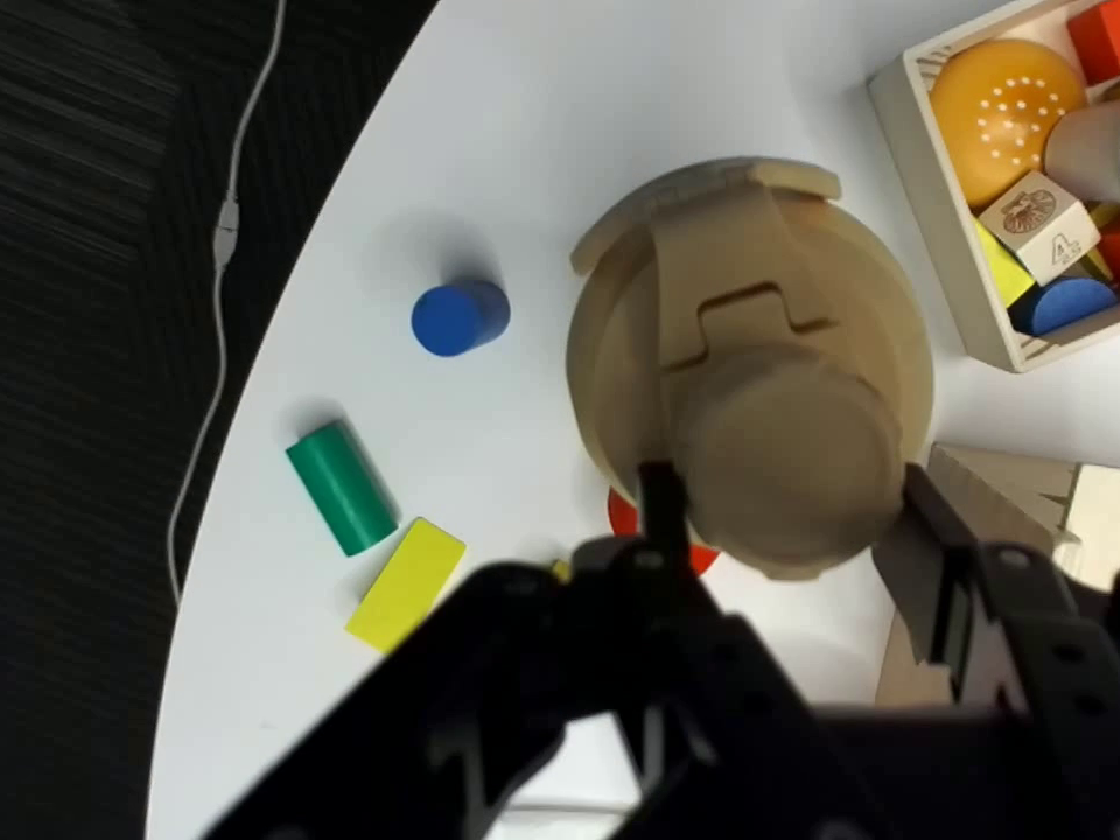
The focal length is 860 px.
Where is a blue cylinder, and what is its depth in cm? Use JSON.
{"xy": [460, 313], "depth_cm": 35.2}
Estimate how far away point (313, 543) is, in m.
0.442
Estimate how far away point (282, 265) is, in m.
1.208
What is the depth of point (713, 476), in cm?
15.7
